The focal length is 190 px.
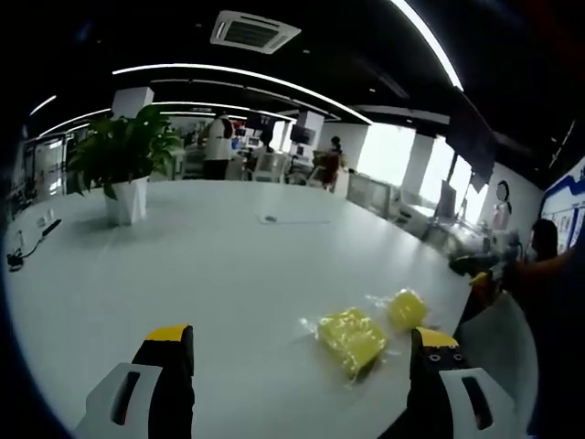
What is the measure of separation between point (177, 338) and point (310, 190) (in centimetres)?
119.2

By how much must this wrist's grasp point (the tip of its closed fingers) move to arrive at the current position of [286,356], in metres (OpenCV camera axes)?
(-0.018, 0.102, 0.094)

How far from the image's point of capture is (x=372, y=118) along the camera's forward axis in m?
4.593

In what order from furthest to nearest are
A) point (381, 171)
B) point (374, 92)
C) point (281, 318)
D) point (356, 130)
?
point (356, 130), point (381, 171), point (374, 92), point (281, 318)

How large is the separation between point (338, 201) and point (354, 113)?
4.486m

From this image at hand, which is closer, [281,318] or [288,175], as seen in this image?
[281,318]

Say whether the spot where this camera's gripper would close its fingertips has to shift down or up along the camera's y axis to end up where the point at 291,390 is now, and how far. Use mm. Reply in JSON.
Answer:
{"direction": "down", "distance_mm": 126}

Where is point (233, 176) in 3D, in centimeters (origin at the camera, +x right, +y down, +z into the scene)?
(-109.6, -97.4, 283.2)

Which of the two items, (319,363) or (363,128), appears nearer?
(319,363)

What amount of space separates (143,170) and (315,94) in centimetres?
439.4

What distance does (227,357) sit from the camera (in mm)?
193

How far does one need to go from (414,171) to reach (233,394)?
518.3cm

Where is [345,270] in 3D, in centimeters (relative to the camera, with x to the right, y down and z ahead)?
(10.0, 7.5, 44.6)

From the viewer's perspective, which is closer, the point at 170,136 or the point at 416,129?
the point at 170,136

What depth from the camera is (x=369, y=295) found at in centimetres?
37.3

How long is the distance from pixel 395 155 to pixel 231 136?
162.70 inches

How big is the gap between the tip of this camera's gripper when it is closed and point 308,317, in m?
0.182

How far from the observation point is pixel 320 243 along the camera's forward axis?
1.790ft

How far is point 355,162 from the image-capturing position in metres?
5.367

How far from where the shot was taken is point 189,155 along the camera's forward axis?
2434 mm

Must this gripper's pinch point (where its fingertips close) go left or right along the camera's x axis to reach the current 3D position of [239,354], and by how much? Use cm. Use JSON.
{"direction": "left", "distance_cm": 7.7}

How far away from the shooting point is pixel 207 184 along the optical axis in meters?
0.854

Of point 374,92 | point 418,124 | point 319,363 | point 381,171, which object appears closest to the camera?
point 319,363

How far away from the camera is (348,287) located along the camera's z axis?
386 mm

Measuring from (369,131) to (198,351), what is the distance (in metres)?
6.140

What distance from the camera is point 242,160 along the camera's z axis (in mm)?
2798

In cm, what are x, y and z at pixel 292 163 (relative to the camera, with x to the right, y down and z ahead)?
(-21.1, -150.4, 368.0)
